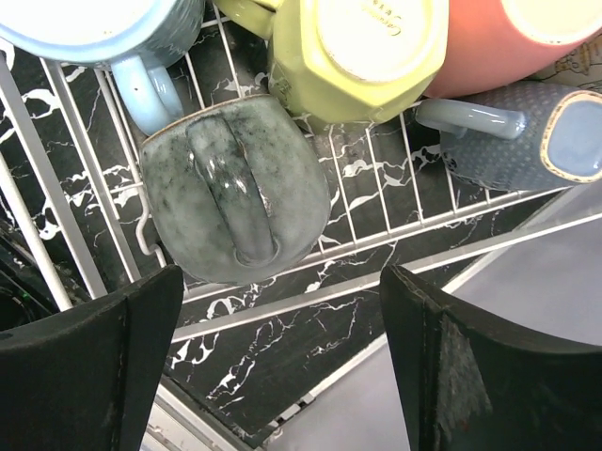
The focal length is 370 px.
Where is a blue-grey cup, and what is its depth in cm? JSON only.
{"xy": [235, 178], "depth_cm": 14.4}
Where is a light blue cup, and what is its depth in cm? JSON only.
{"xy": [130, 38], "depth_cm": 15.6}
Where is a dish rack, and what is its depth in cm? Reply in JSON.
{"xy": [170, 409], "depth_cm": 35.0}
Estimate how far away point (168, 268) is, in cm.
13.3
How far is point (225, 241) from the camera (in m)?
0.17
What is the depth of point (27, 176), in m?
0.29
